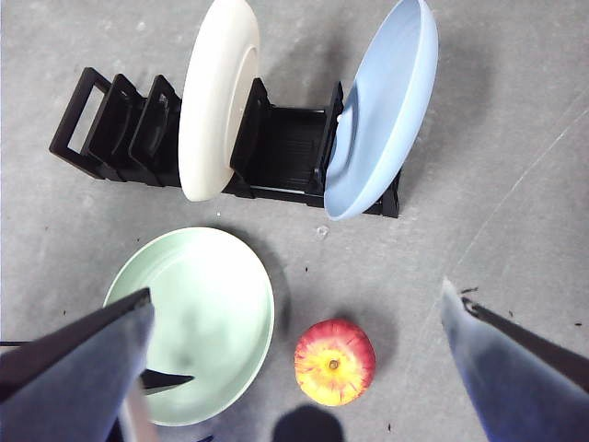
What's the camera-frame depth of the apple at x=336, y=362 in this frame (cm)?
Approximately 34.3 centimetres.
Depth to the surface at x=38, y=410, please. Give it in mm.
The surface at x=38, y=410 sits about 79 millimetres away.
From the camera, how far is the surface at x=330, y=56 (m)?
Maybe 0.523 metres.
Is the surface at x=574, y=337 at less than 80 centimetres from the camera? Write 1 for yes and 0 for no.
1
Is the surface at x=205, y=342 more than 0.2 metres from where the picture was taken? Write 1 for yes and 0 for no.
1
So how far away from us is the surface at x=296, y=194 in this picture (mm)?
Approximately 450 millimetres.
